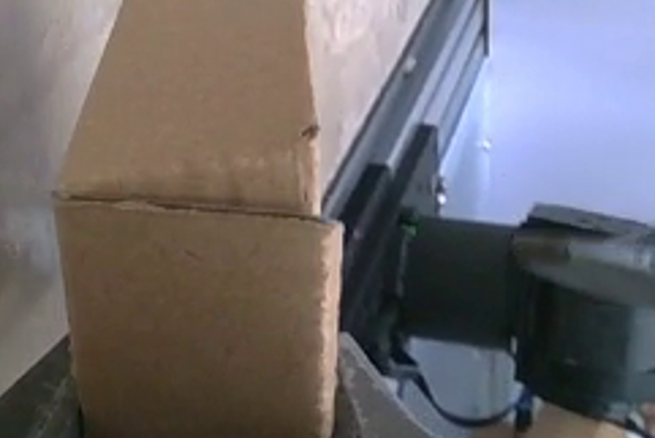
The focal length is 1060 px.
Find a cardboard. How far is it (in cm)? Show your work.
Pixel: (197, 240)
Edges: (75, 348), (335, 319)
Size in the image = √((335 - 75)² + (348 - 319)²) = 262 px
Actual size ≈ 2.6 cm
Depth = focal length · actual size / size in the image = 1060 · 2.6 / 262 = 10.5 cm
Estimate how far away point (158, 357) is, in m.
0.104
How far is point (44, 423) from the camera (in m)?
0.101
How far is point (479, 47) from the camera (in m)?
0.759
